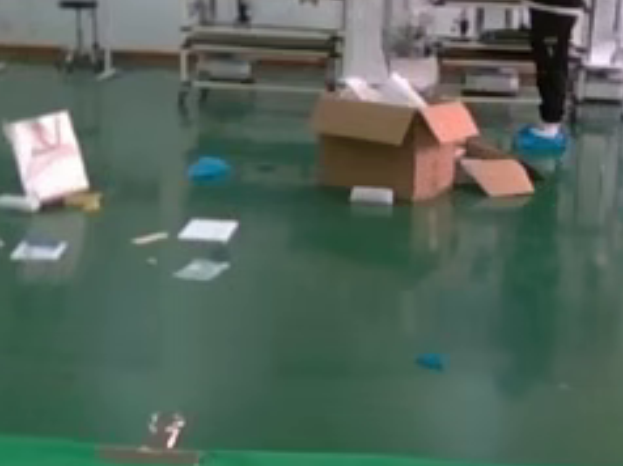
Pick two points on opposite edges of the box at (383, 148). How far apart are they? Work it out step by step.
True size ≈ 58.5 cm
Opposite edges: (319, 144), (460, 153)
Size in the image = sqrt((460 - 319)^2 + (153 - 144)^2) = 141 px
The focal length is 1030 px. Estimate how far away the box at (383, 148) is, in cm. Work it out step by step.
Distance from the camera = focal length * true size / size in the image = 1030 * 58.5 / 141 = 427.3 cm
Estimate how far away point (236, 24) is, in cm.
602.6
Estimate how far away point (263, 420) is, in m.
2.422
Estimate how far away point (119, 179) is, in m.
4.257
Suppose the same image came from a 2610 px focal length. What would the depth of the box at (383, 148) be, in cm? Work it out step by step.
Distance from the camera = focal length * true size / size in the image = 2610 * 58.5 / 141 = 1082.9 cm
